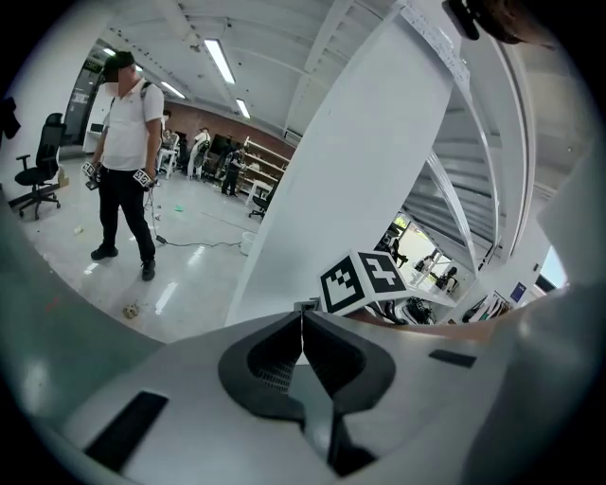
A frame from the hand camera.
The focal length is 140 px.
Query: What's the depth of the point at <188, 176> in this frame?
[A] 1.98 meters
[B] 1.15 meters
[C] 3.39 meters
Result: [C]
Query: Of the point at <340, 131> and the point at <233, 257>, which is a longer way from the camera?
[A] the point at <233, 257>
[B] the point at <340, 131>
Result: [A]
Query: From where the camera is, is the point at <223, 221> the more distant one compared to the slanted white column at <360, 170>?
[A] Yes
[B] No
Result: [A]
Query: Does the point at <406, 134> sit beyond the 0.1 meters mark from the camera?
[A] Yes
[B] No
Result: [A]
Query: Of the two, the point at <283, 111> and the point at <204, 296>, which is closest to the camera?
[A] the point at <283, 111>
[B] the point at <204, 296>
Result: [B]
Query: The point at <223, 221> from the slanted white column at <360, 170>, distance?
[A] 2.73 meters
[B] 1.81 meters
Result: [A]
